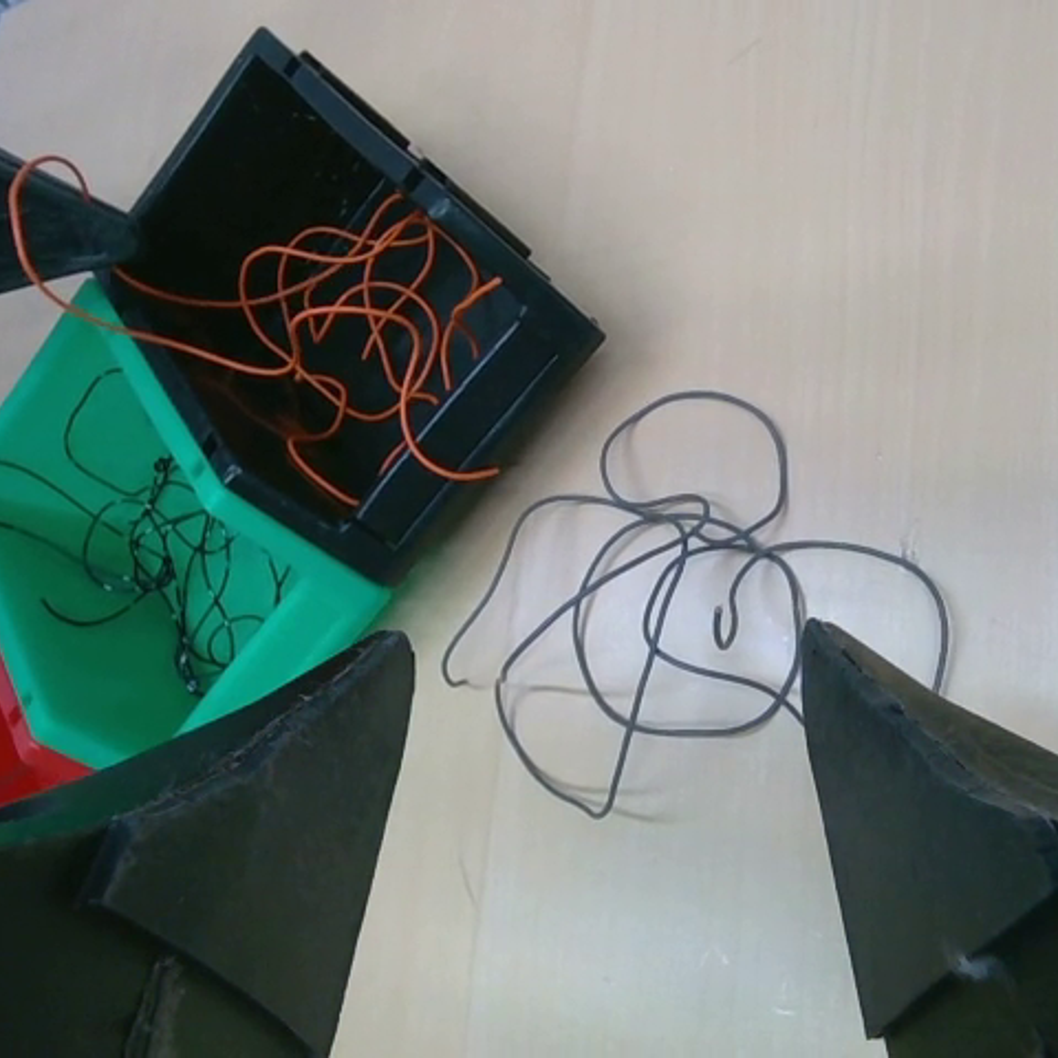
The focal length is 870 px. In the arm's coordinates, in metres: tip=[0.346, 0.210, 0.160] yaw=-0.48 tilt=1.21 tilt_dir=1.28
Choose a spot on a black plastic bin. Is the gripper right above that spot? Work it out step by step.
Black plastic bin: at (285, 153)
Where the gripper would land: (823, 706)
Gap right in the image ≈ -0.175 m
Gap up in the image ≈ 0.217 m
Image right, in the arm's axes = (cos(yaw), sin(yaw)) = (cos(-0.48), sin(-0.48)) = (0.887, -0.462)
Image up, in the arm's axes = (-sin(yaw), cos(yaw)) = (0.462, 0.887)
Move = gap right * image right + gap up * image up = -0.175 * (0.887, -0.462) + 0.217 * (0.462, 0.887) = (-0.055, 0.273) m
New position = tip + move = (0.346, 0.210) + (-0.055, 0.273) = (0.291, 0.483) m
Distance to move = sqrt((-0.055)^2 + 0.273^2) = 0.278 m
Lined up (within 0.02 m)? 0.278 >= 0.02, so no
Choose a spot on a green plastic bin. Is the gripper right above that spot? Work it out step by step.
Green plastic bin: at (104, 695)
Where the gripper would land: (823, 706)
Gap right in the image ≈ -0.264 m
Gap up in the image ≈ 0.014 m
Image right, in the arm's axes = (cos(yaw), sin(yaw)) = (cos(-0.48), sin(-0.48)) = (0.887, -0.462)
Image up, in the arm's axes = (-sin(yaw), cos(yaw)) = (0.462, 0.887)
Move = gap right * image right + gap up * image up = -0.264 * (0.887, -0.462) + 0.014 * (0.462, 0.887) = (-0.228, 0.134) m
New position = tip + move = (0.346, 0.210) + (-0.228, 0.134) = (0.118, 0.344) m
Distance to move = sqrt((-0.228)^2 + 0.134^2) = 0.264 m
Lined up (within 0.02 m)? 0.264 >= 0.02, so no
